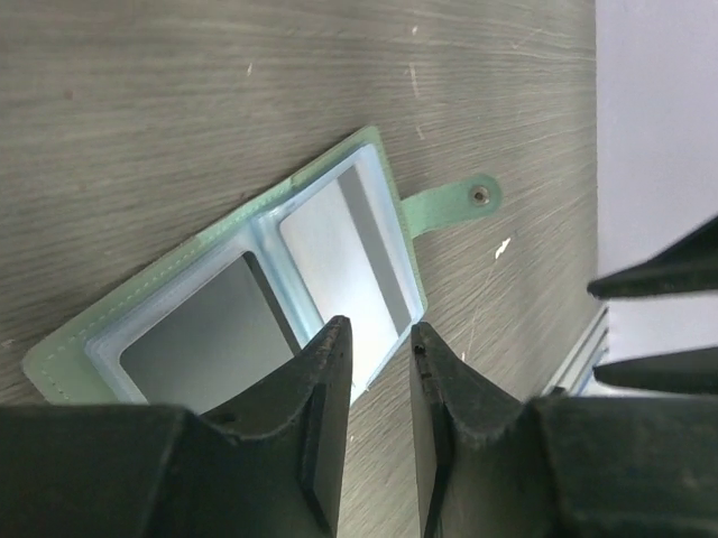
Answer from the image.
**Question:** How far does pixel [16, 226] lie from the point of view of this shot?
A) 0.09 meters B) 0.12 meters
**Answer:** B) 0.12 meters

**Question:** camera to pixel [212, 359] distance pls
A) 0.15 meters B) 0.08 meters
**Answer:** A) 0.15 meters

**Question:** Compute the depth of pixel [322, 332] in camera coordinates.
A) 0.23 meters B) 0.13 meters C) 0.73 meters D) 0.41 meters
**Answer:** B) 0.13 meters

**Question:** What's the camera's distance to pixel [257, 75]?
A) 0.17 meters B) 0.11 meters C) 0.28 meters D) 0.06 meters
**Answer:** A) 0.17 meters

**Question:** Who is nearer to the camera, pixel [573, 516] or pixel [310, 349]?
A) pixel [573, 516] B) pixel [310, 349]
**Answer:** A) pixel [573, 516]

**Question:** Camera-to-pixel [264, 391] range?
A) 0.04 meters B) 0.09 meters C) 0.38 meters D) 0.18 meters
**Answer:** B) 0.09 meters

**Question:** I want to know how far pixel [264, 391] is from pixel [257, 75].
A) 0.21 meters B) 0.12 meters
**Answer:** B) 0.12 meters

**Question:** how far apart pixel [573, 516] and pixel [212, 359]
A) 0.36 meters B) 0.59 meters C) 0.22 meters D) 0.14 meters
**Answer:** D) 0.14 meters

